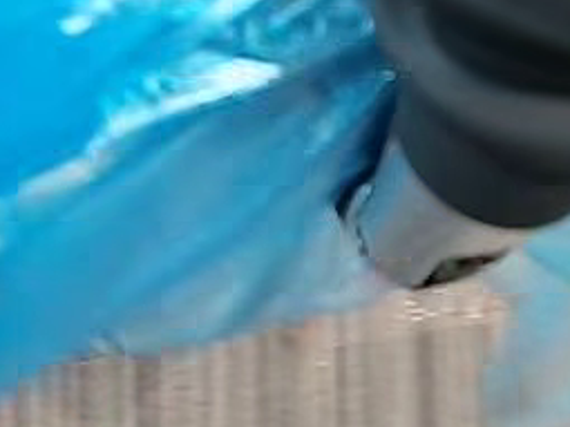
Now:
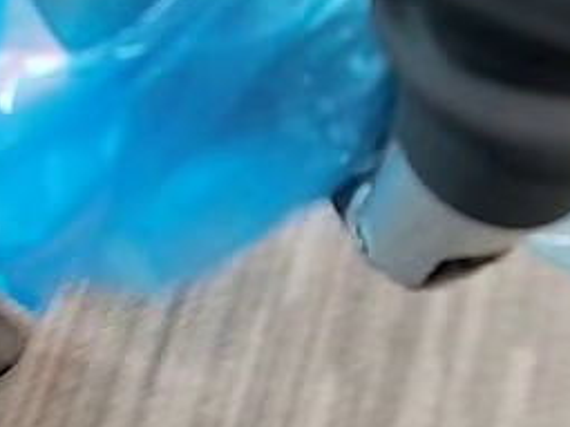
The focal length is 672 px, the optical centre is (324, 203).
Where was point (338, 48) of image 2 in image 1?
moved
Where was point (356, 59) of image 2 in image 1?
moved
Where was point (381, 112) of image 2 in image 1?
on the gripper
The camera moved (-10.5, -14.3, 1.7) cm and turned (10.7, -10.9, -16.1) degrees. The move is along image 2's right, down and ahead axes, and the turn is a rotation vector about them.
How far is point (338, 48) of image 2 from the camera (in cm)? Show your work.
Same point in image 1: it moved, so can't triangulate
Estimated depth ≈ 8.4 cm
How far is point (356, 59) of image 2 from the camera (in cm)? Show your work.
Same point in image 1: it moved, so can't triangulate
Estimated depth ≈ 8.6 cm
